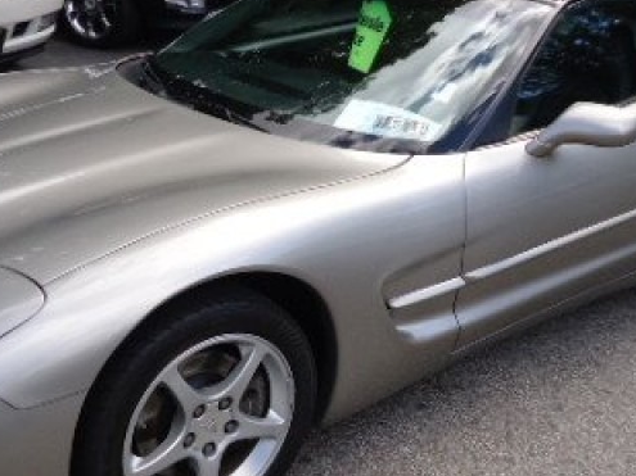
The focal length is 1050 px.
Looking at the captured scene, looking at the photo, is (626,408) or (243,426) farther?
(626,408)

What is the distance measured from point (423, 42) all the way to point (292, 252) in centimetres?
108

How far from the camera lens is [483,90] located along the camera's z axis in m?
3.16

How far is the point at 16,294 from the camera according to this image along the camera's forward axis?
88.2 inches

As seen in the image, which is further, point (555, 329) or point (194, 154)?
point (555, 329)

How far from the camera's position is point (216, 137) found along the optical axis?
2.98 metres

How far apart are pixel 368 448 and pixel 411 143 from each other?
89 cm

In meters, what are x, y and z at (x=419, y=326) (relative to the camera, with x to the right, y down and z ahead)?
(0.28, 0.24, 2.90)

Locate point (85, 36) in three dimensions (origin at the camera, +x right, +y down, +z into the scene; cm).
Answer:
(-178, -154, 794)

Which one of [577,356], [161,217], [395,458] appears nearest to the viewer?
[161,217]

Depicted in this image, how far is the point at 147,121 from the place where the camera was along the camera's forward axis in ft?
10.2

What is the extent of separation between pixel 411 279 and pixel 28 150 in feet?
3.69

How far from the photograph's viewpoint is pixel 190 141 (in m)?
2.95

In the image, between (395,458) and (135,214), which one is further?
(395,458)

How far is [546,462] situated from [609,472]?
176mm

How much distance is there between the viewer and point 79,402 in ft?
7.21

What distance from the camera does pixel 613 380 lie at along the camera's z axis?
358 centimetres

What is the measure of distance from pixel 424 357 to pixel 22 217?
1.17m

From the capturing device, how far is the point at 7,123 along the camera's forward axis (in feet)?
10.3

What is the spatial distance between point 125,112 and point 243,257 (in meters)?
0.93

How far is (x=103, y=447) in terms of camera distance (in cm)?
228

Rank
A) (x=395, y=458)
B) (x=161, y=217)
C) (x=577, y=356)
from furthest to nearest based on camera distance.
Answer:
(x=577, y=356)
(x=395, y=458)
(x=161, y=217)

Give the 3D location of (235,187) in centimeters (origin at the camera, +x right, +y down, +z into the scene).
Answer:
(-21, -13, 266)
